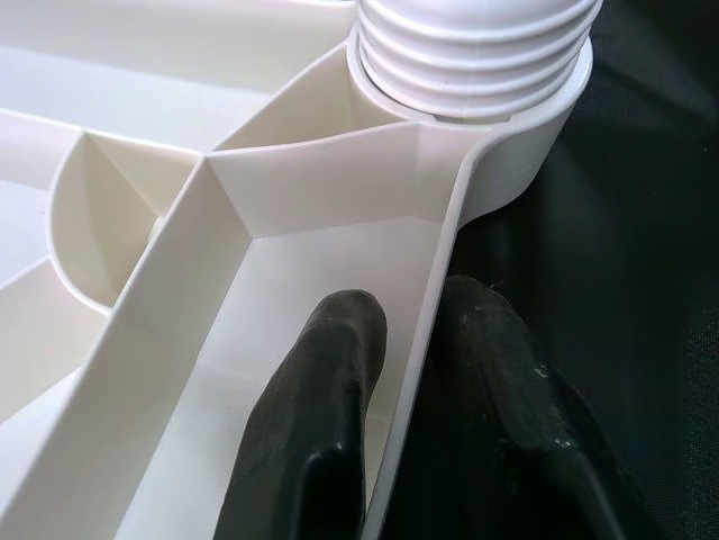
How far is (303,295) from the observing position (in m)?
0.139

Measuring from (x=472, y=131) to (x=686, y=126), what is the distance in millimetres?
104

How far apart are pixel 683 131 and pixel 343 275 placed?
0.131 m

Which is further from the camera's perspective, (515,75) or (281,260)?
(281,260)

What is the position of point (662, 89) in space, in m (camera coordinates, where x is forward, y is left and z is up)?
(0.170, -0.112, 0.067)

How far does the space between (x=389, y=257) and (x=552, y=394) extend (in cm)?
8.2

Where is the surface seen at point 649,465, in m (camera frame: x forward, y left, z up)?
(0.106, -0.067, -0.046)

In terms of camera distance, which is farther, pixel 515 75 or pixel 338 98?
pixel 338 98

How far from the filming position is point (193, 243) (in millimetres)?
123

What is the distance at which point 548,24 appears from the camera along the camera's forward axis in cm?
8.6

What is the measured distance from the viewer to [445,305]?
0.081 m

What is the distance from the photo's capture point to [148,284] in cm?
10.8

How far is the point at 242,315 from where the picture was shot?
0.139 meters

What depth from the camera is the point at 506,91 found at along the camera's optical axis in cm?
9.9

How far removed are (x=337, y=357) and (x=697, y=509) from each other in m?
0.093

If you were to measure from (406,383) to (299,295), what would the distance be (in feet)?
0.233

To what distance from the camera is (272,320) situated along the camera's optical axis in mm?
136

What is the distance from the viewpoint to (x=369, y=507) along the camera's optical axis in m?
0.066

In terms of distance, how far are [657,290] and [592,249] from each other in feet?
0.068

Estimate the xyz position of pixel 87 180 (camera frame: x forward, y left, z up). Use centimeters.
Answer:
(13.5, 8.2, 2.6)

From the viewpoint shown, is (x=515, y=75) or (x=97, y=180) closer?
(x=515, y=75)
